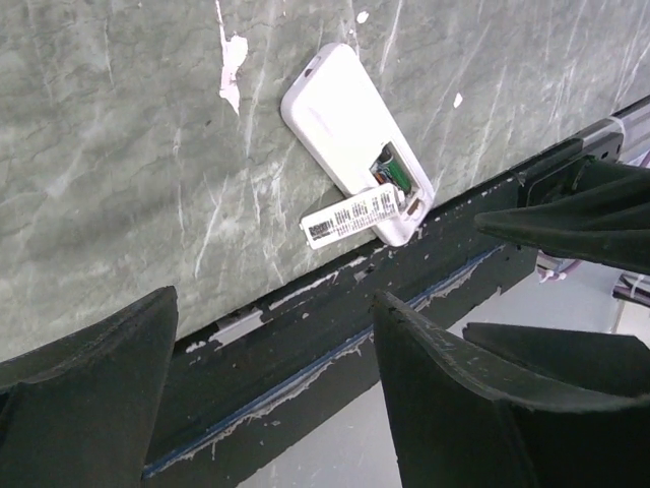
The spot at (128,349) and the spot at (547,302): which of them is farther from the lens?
In this photo, of the spot at (128,349) and the spot at (547,302), the more distant one is the spot at (547,302).

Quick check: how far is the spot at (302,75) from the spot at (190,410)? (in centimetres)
A string stretched from the spot at (302,75) to the spot at (190,410) would measure 18.8 centimetres.

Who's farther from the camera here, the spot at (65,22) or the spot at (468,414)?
Of the two, the spot at (65,22) and the spot at (468,414), the farther is the spot at (65,22).

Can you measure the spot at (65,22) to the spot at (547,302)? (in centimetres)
The actual distance between the spot at (65,22) and the spot at (547,302) is close to 56.0 centimetres.

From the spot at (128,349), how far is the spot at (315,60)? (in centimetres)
Going straight from the spot at (128,349) to the spot at (315,60) covers 16.7 centimetres.

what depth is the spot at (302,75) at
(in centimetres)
From where the picture was taken, the spot at (302,75) is about 21.3 centimetres away.

